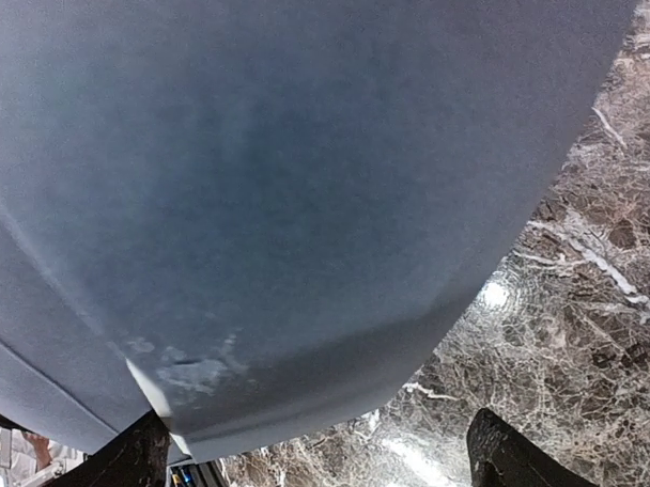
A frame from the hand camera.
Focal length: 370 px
The point at x=151, y=474 vs the point at x=544, y=442, which is nearer the lens?
Answer: Pretty sure it's the point at x=151, y=474.
The point at x=127, y=398 vs the point at x=290, y=477, which is nearer the lens?
Answer: Pretty sure it's the point at x=127, y=398.
The point at x=590, y=438 vs the point at x=112, y=392, which is nearer the lens?
Answer: Pretty sure it's the point at x=112, y=392.
If you stretched a string from the point at x=544, y=442 straight to the point at x=127, y=398, how long would it be?
Answer: Somewhere around 0.20 meters.
I'd like the distance from the camera to the point at x=504, y=469.
Answer: Close to 0.07 meters.
I want to know how far the point at x=112, y=392 is from the point at x=290, y=477.
Answer: I get 0.27 meters.
What's the distance between the point at x=590, y=438 and the point at x=151, y=474?
Answer: I get 0.19 meters.
